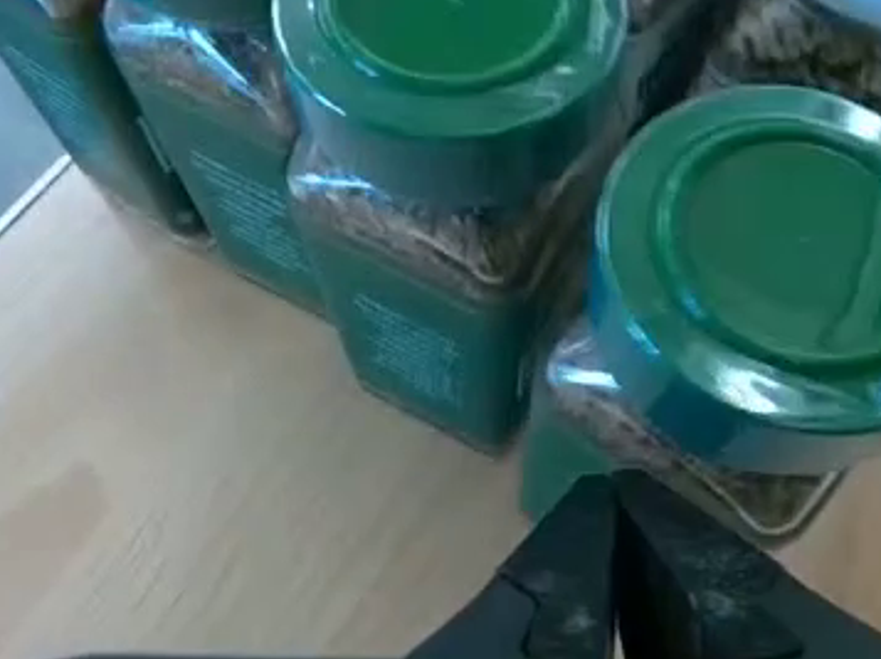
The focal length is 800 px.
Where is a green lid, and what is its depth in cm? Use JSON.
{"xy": [450, 18], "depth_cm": 9.6}
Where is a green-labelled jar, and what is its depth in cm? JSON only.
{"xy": [783, 329], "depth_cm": 8.5}
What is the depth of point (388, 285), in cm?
12.8
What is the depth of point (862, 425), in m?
0.082
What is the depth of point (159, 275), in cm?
20.1
